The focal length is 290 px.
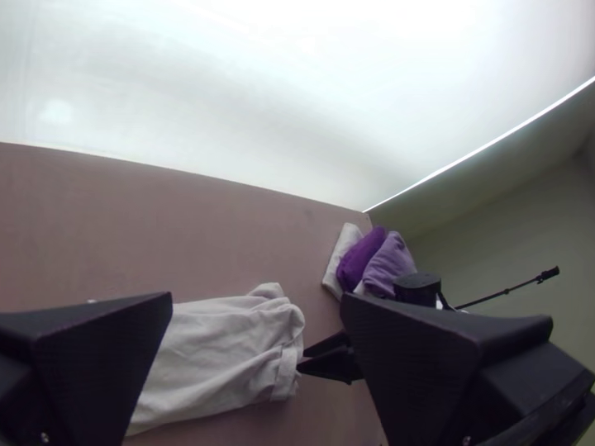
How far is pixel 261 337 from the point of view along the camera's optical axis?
39.5 cm

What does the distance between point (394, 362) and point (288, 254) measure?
0.494m

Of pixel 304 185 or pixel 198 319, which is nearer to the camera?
pixel 198 319

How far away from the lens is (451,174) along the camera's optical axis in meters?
1.096

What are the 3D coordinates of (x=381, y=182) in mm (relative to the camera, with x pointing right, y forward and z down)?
(312, 1016, -150)

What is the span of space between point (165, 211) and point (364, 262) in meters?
0.408

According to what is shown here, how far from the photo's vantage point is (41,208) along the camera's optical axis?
0.850 feet

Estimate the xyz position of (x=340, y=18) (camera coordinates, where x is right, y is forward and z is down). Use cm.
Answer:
(8.7, 39.3, -34.7)

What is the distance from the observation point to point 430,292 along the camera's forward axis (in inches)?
13.93

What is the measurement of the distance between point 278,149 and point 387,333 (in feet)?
2.144

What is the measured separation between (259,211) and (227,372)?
31.7cm

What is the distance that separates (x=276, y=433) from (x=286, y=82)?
63.2cm

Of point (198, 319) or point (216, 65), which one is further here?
point (216, 65)

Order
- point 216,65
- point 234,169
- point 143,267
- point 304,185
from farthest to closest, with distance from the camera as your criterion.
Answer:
point 304,185 > point 234,169 > point 216,65 > point 143,267

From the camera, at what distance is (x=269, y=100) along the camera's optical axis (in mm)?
537

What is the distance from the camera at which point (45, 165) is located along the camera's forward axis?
0.278 m

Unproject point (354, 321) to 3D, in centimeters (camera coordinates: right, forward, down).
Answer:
(2.2, 10.1, 3.7)

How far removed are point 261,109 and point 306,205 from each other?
0.246m

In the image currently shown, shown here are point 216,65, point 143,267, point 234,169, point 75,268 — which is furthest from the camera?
point 234,169

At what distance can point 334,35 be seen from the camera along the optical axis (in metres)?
0.427

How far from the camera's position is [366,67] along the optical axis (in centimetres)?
51.1

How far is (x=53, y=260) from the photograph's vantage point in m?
0.252
